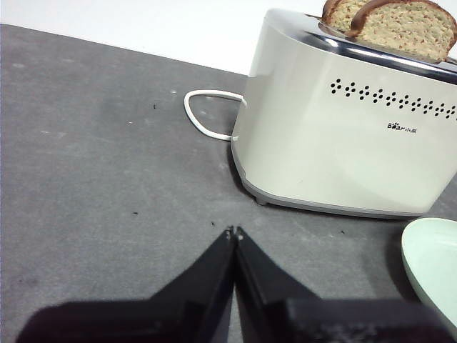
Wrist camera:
I need the distance from the fingertips to the bread at <416, 28>. [m] Return JSON. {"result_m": 0.28}
Which way and how far, horizontally and vertically, to line the fingers up with the toaster? [m] Return JSON. Count right and down as positive. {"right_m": 0.10, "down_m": 0.00}
how far do the fingers have to go forward to get to the toaster
[m] Return JSON. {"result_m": 0.18}
